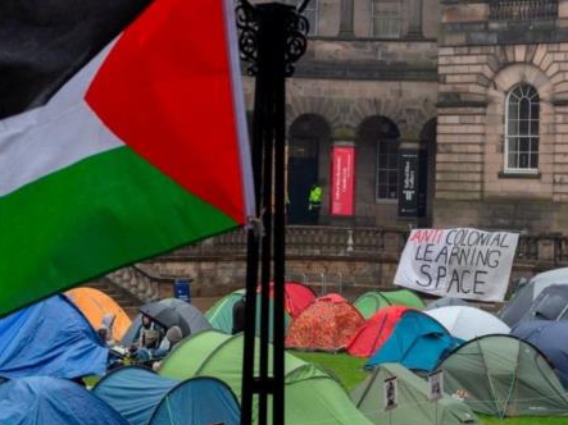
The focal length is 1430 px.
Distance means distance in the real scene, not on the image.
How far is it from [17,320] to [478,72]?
26.4 metres

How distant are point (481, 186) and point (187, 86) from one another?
40.1m

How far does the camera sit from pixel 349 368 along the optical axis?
85.2 feet

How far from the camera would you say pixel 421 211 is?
4869cm

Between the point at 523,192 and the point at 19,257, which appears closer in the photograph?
the point at 19,257

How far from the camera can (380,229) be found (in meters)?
41.6

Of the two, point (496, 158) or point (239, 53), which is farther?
point (496, 158)

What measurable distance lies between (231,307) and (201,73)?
71.5ft

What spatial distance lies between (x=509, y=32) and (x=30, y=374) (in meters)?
27.3

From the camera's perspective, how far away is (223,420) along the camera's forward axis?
16730 mm

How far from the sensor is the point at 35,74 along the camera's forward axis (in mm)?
5976

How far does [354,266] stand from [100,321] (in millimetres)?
15138

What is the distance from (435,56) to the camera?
49390mm

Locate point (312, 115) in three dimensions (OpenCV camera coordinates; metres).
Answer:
(1.01, -3.47, 51.07)

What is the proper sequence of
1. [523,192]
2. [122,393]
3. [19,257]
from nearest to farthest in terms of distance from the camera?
[19,257] → [122,393] → [523,192]

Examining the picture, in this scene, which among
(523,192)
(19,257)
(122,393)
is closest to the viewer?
(19,257)

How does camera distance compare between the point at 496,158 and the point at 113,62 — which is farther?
the point at 496,158

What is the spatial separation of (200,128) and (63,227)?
0.72 metres

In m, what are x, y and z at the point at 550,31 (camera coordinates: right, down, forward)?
(8.34, -5.68, 44.29)

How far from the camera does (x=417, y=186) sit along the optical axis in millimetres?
48539

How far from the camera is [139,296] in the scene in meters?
35.6

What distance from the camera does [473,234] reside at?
31271 mm

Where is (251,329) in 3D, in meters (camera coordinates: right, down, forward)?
(-0.14, 0.50, 6.05)
